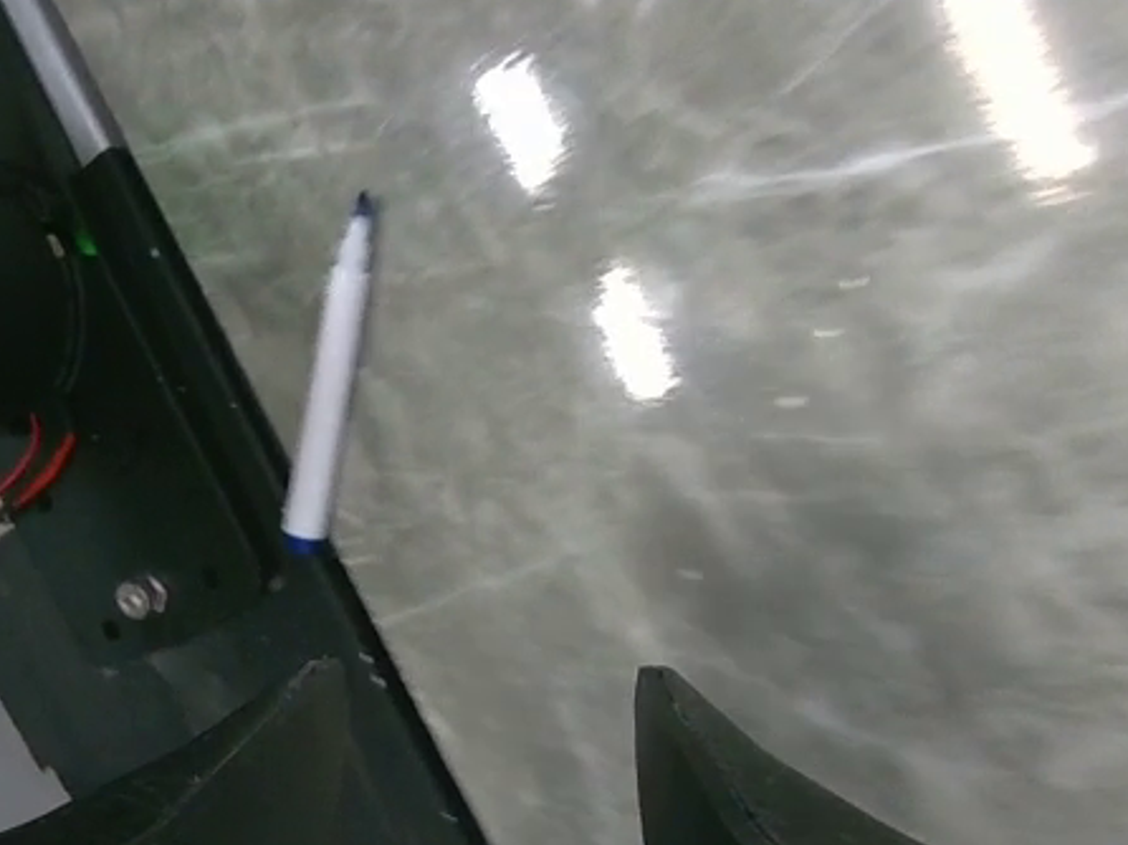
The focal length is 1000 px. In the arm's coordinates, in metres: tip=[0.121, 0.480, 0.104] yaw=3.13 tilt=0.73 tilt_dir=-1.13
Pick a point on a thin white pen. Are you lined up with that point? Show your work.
Thin white pen: pixel (307, 517)
Where the gripper would land if lowered straight down: (640, 560)
Offset right in the image: about -0.083 m
Offset up in the image: about 0.005 m
Image right, in the arm's axes = (cos(yaw), sin(yaw)) = (cos(3.13), sin(3.13)) = (-1.000, 0.012)
Image up, in the arm's axes = (-sin(yaw), cos(yaw)) = (-0.012, -1.000)
Move = offset right * image right + offset up * image up = -0.083 * (-1.000, 0.012) + 0.005 * (-0.012, -1.000) = (0.083, -0.006) m
Goal = tip + move = (0.121, 0.480) + (0.083, -0.006) = (0.204, 0.474) m
Distance to move = sqrt(0.083^2 + (-0.006)^2) = 0.083 m
Lined up (within 0.02 m)? 0.083 >= 0.02, so no
